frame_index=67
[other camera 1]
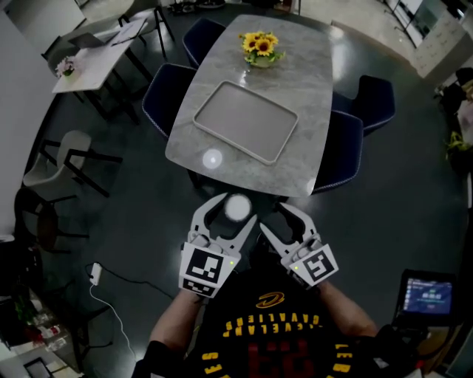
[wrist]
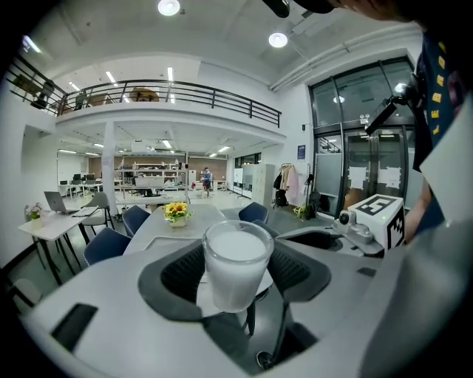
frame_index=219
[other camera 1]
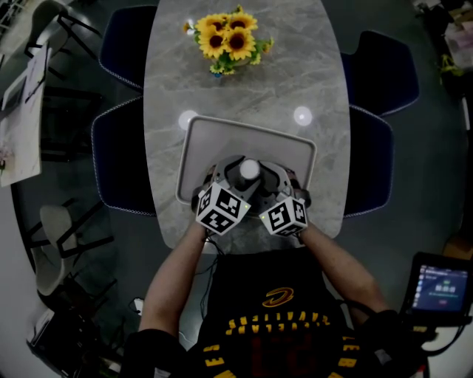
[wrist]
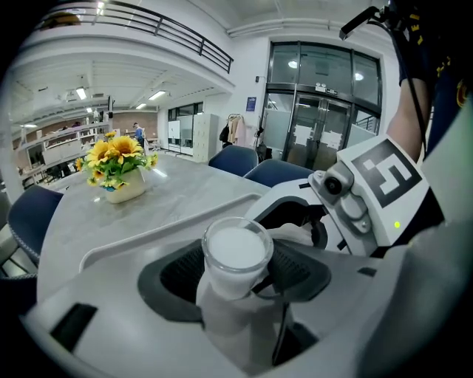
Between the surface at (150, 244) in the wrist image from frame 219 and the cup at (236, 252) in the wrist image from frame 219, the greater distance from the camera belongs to the surface at (150, 244) in the wrist image from frame 219.
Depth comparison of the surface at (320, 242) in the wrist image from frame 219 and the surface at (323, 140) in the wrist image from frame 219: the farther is the surface at (323, 140) in the wrist image from frame 219.
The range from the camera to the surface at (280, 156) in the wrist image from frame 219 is 3.0 metres.
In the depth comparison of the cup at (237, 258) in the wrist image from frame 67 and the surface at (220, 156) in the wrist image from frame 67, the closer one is the cup at (237, 258) in the wrist image from frame 67.
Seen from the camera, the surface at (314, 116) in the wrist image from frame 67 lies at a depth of 2.6 metres.
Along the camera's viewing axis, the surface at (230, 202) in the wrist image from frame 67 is 4.3 metres out.
